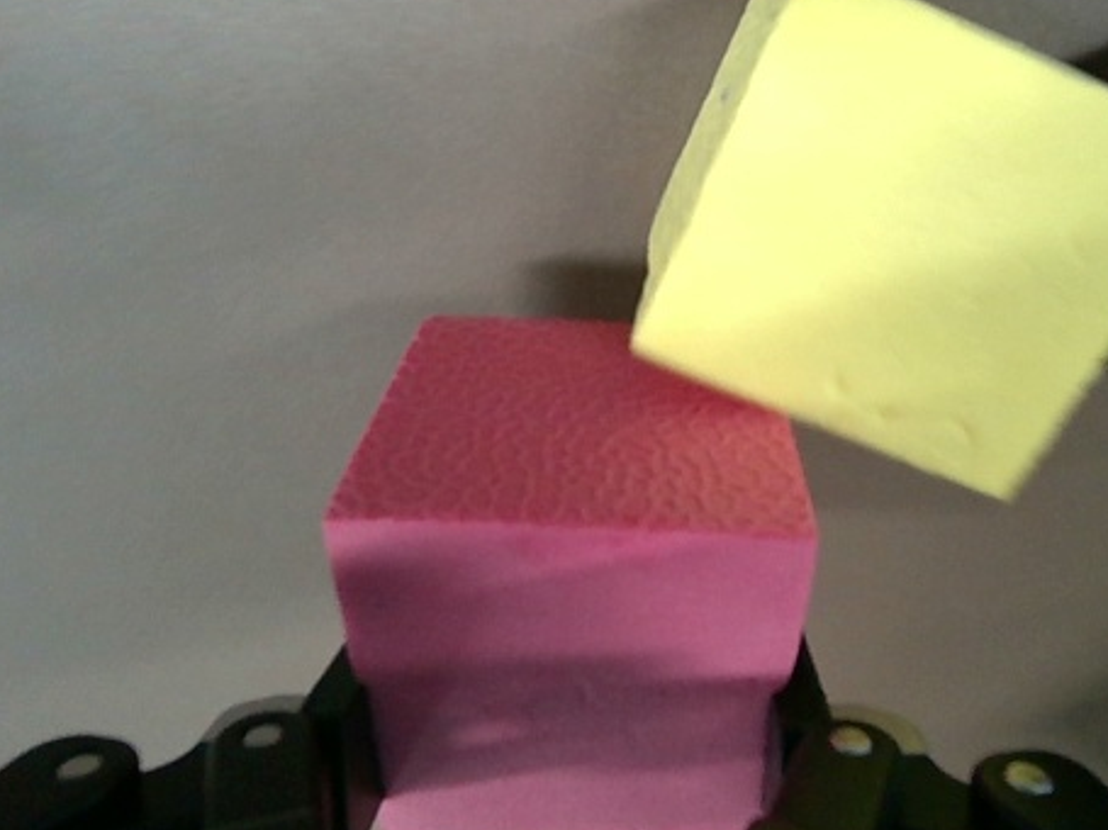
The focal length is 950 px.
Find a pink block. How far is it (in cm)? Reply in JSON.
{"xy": [571, 534], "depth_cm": 11.8}
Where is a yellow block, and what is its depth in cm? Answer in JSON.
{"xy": [916, 222], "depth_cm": 12.8}
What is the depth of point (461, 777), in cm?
13.8
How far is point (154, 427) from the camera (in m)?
0.218
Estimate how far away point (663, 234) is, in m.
0.153
